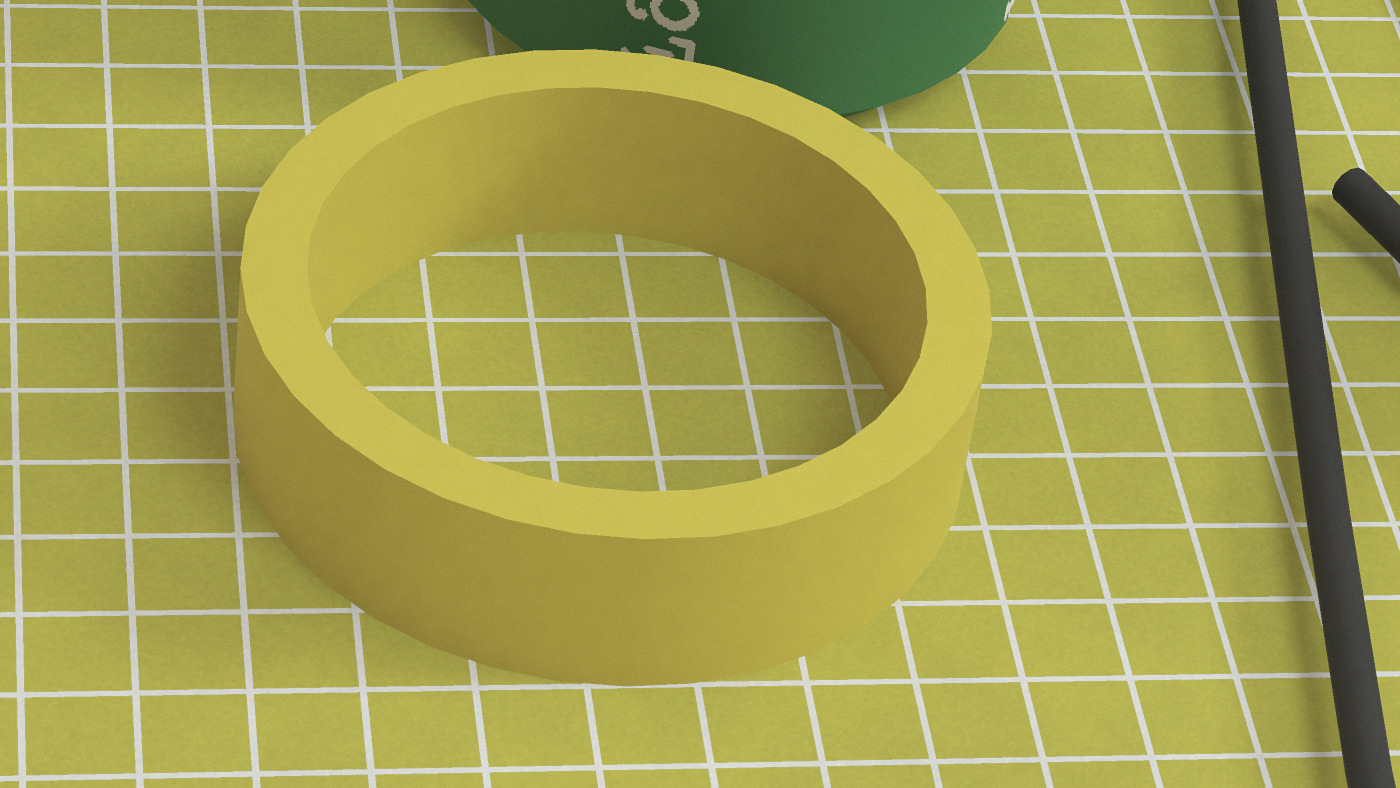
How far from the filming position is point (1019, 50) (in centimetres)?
63.1

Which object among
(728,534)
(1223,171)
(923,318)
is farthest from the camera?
(1223,171)

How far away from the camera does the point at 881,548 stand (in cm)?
53.3

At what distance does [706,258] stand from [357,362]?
0.05 meters

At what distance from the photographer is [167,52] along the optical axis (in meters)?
0.61

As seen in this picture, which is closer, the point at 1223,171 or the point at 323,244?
the point at 323,244

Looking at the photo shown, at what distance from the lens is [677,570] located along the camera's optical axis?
0.52m

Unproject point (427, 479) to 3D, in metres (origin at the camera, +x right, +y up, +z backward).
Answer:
(-0.031, -0.010, -0.517)

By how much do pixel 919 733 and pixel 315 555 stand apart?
0.07m

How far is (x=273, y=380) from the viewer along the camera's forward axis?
20.85 inches

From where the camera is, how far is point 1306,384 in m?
0.57

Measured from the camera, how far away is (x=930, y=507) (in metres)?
0.54

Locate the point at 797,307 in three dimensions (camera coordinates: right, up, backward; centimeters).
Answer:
(1.3, 1.1, -58.4)

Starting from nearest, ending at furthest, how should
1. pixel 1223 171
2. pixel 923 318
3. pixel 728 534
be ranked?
pixel 728 534, pixel 923 318, pixel 1223 171

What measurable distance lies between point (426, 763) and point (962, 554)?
7.7 cm

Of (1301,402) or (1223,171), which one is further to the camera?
(1223,171)

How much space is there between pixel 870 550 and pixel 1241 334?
0.08 m

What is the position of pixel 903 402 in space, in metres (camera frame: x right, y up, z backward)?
(0.024, -0.001, -0.536)

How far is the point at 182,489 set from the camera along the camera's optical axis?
0.55 metres

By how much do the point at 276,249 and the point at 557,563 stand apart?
58mm

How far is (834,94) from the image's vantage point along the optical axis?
0.60 metres
